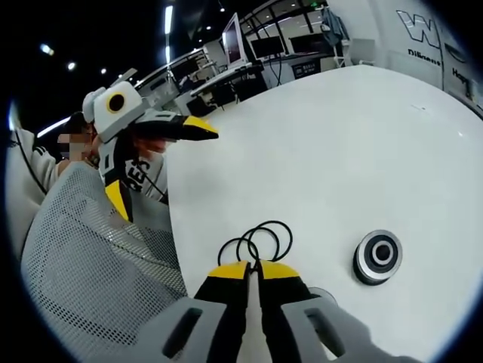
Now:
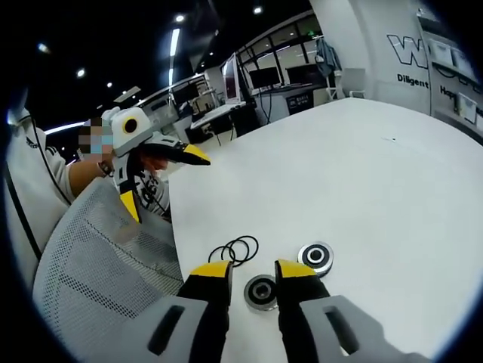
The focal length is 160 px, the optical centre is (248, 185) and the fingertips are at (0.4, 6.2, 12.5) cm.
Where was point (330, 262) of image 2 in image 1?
[399, 263]
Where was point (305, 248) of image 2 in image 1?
[367, 241]
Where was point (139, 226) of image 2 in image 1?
[130, 223]
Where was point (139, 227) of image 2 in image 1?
[130, 223]
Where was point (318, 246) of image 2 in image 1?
[385, 239]
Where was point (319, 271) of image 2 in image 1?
[386, 277]
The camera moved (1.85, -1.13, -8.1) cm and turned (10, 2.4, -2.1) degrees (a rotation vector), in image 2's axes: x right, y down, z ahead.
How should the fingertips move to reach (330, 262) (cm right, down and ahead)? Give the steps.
In image 1: (399, 263)
Lens distortion: too large to triangulate
Estimated depth: about 14.3 cm
Right of the camera: about 9.0 cm
Down from the camera: about 8.4 cm
From the fingertips = (right, down, depth) - fingertips = (9.0, 8.4, 14.3) - (0.4, 6.2, 12.5) = (8.6, 2.2, 1.8) cm
Would the fingertips close on that exact spot? no
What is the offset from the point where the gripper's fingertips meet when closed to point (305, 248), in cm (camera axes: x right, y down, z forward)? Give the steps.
In image 1: (367, 241)
Lens distortion: too large to triangulate
Estimated depth: about 16.9 cm
Right of the camera: about 6.7 cm
Down from the camera: about 7.3 cm
From the fingertips = (right, down, depth) - fingertips = (6.7, 7.3, 16.9) - (0.4, 6.2, 12.5) = (6.3, 1.1, 4.4) cm
Would the fingertips close on that exact spot? no
